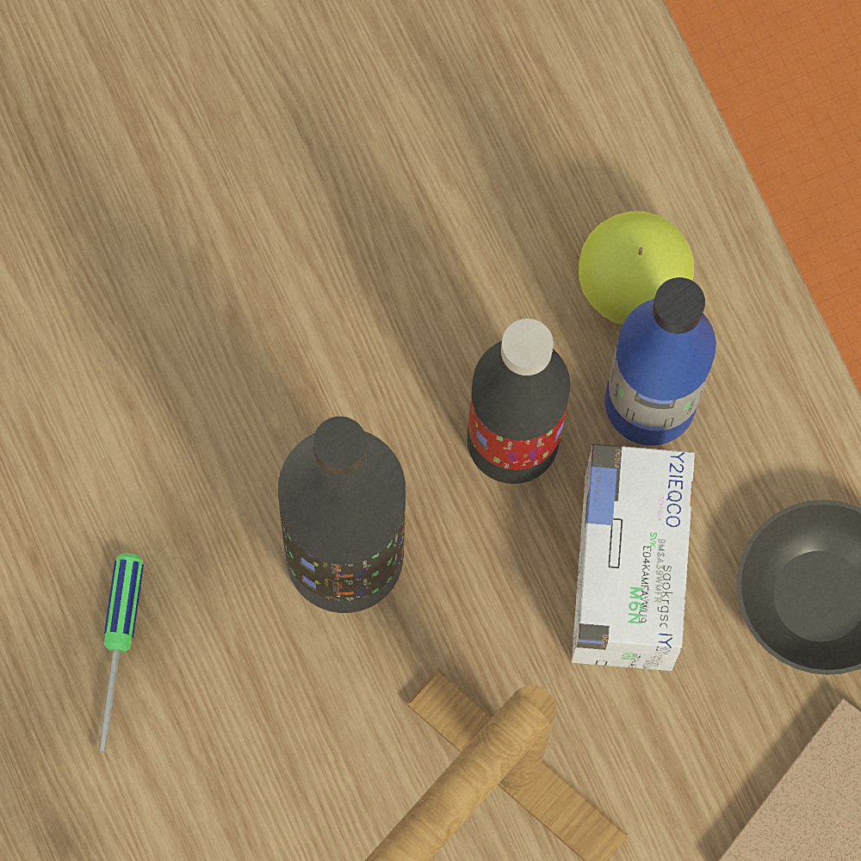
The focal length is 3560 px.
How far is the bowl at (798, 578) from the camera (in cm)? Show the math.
True size ≈ 10.6 cm
Opposite edges: (798, 504), (798, 669)
Size in pixels = 669 - 504 = 165 px
Distance from the camera = focal length · true size / size in pixels = 3560 · 10.6 / 165 = 228.7 cm
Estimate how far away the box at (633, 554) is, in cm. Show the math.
True size ≈ 14.2 cm
Opposite edges: (625, 666), (641, 448)
Size in pixels = √((641 - 625)² + (666 - 448)²) = 219 px
Distance from the camera = focal length · true size / size in pixels = 3560 · 14.2 / 219 = 230.8 cm
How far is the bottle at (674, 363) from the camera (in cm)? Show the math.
True size ≈ 5.9 cm
Opposite edges: (615, 349), (709, 372)
Size in pixels = √((709 - 615)² + (372 - 349)²) = 97 px
Distance from the camera = focal length · true size / size in pixels = 3560 · 5.9 / 97 = 216.5 cm
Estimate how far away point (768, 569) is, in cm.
228.2
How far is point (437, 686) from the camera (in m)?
2.26
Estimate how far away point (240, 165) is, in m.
2.35
